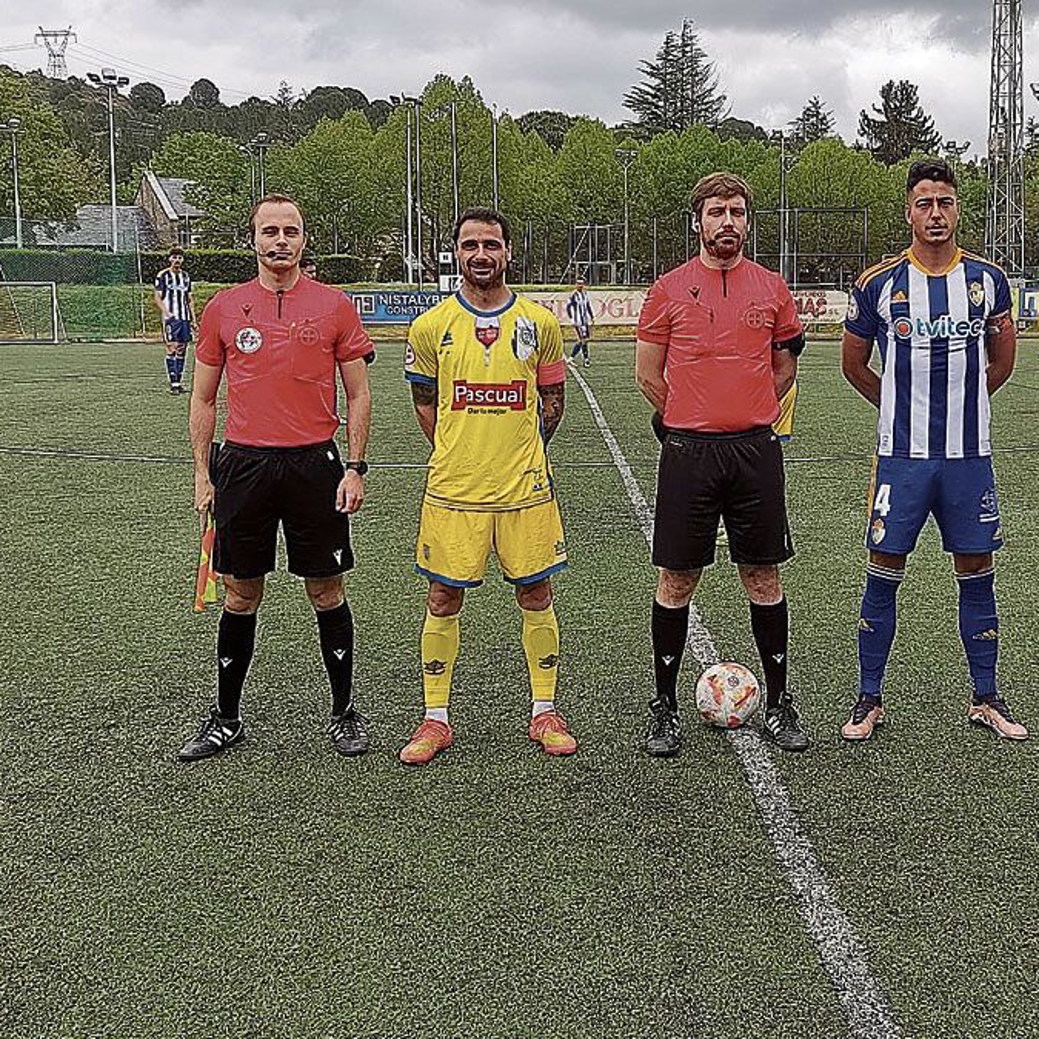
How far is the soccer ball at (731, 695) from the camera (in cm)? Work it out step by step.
Edges: (727, 661), (727, 729)
Actual span ≈ 26.4 cm
Apparent span = 729 - 661 = 68 px
Focal length ≈ 1420 px
Distance = focal length * actual span / apparent span = 1420 * 26.4 / 68 = 551.3 cm
